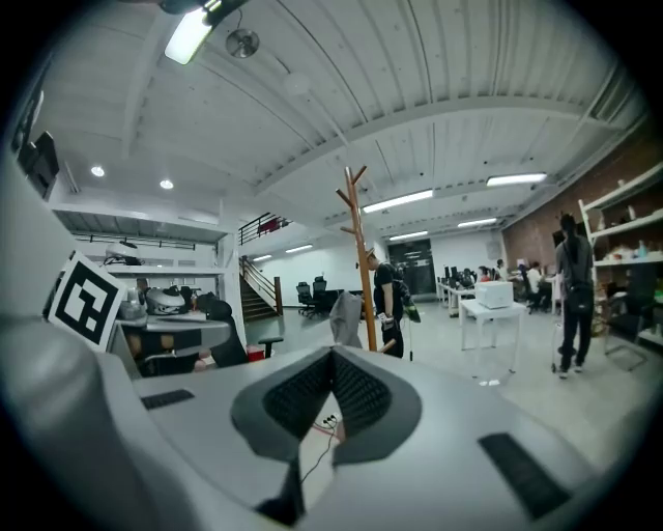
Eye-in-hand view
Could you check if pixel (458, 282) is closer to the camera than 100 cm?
Nope.

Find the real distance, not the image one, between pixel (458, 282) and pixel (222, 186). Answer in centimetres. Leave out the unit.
454.7

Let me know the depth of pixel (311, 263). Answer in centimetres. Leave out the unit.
508.4

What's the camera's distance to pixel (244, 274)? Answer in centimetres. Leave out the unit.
483.9

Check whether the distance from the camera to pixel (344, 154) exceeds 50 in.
Yep.

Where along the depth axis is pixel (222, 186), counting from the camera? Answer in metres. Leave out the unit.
1.777

